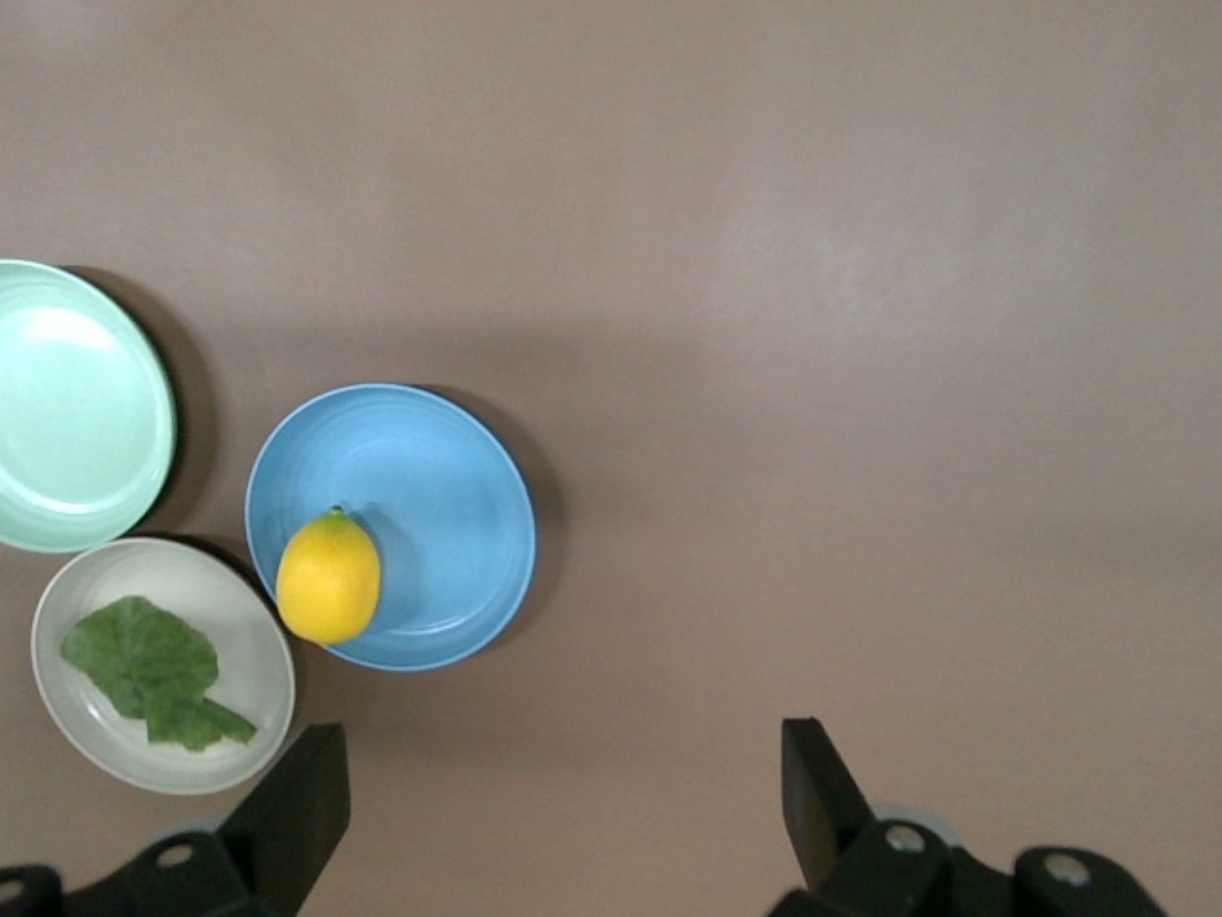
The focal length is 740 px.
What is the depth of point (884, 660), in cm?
50.3
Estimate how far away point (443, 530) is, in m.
0.51
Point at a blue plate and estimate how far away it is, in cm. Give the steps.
Location: (428, 514)
Opposite edges: (283, 422), (503, 628)
Span in the image = √((503 - 283)² + (628 - 422)²) = 301 px
True span ≈ 20.1 cm
Distance = focal length × true span / span in the image = 740 × 20.1 / 301 = 49.4 cm
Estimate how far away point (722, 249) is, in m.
0.46
